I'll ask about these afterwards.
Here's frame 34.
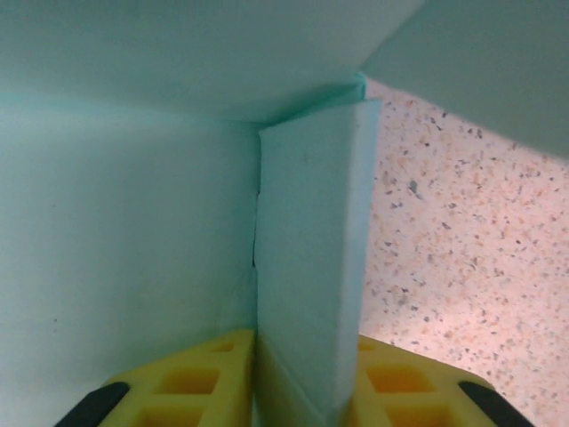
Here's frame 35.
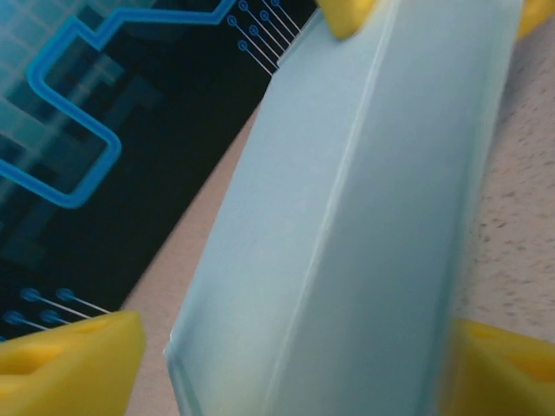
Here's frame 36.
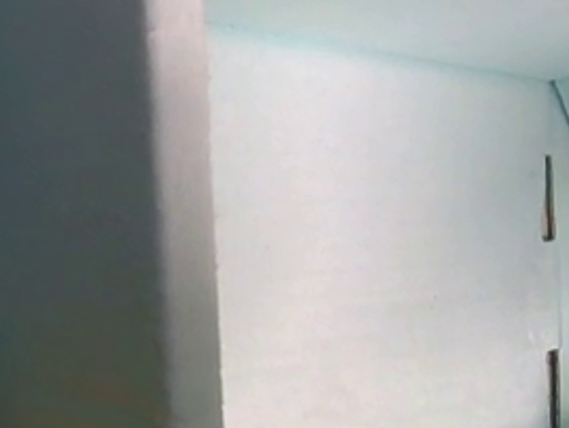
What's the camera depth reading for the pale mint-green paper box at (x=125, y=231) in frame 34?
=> 7.9 cm
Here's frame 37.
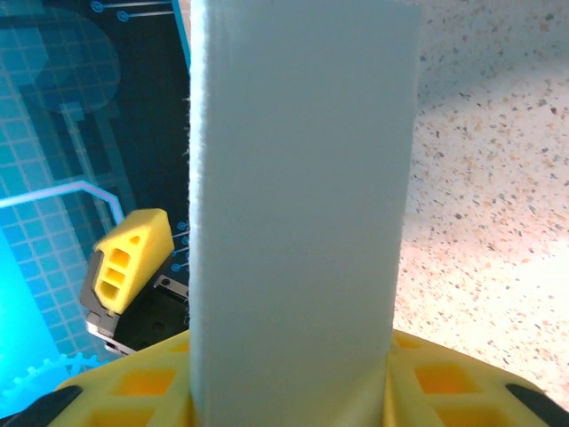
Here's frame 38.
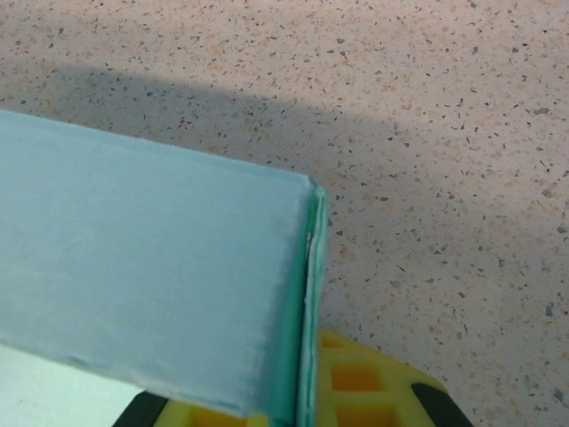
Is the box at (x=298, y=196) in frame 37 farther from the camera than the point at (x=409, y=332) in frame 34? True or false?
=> false
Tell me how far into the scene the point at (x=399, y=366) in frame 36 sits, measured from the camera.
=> 16.4 cm
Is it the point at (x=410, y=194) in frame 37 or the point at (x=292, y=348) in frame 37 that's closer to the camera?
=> the point at (x=292, y=348) in frame 37
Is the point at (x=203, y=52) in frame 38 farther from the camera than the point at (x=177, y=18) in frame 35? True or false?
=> false
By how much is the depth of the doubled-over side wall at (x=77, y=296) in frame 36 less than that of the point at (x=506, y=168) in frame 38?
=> 8.6 cm
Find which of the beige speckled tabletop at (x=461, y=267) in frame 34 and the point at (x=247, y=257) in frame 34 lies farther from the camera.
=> the beige speckled tabletop at (x=461, y=267) in frame 34
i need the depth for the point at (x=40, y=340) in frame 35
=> 7.2 cm
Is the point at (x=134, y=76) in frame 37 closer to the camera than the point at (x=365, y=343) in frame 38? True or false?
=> false
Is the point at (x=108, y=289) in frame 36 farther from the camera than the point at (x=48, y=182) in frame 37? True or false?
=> false
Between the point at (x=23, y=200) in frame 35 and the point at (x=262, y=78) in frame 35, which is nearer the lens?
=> the point at (x=23, y=200) in frame 35
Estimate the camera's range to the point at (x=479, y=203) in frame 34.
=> 12.7 cm
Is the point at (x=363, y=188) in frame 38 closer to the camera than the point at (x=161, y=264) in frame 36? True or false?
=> false
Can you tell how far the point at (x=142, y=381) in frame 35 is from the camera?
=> 37.7 cm
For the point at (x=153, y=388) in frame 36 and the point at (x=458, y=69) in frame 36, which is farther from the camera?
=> the point at (x=458, y=69) in frame 36
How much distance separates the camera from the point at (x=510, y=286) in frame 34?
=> 13.9 cm
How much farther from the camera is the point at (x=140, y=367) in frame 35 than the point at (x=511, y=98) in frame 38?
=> 22.5 cm
